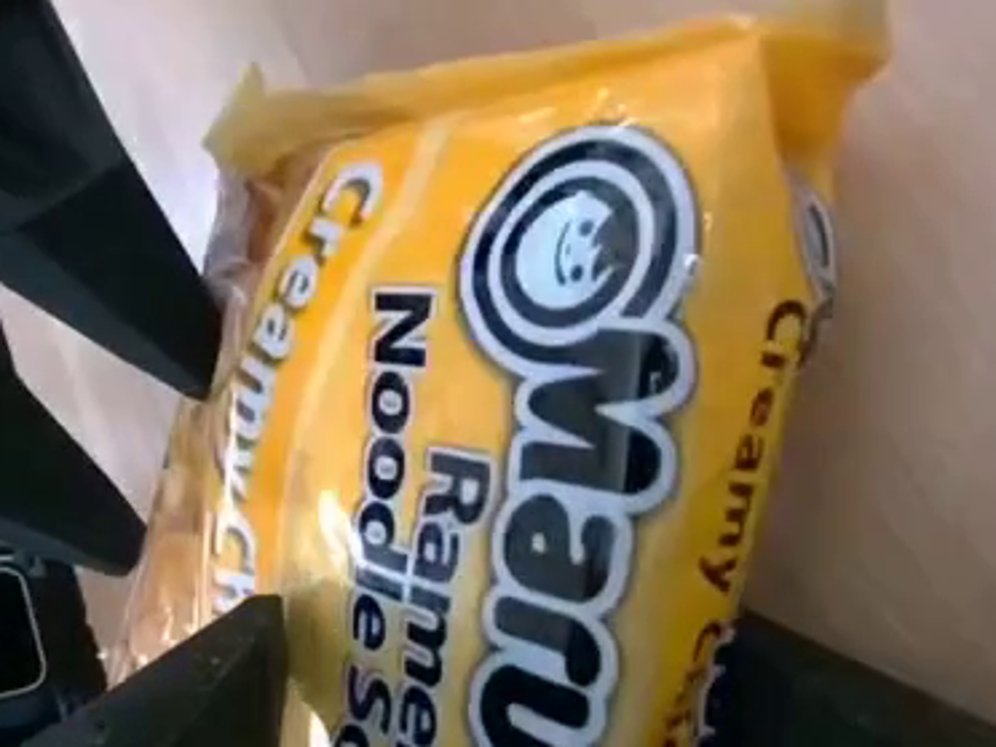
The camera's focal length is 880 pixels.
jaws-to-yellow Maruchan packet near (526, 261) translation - right: 0.000 metres; up: 0.046 metres; back: 0.014 metres
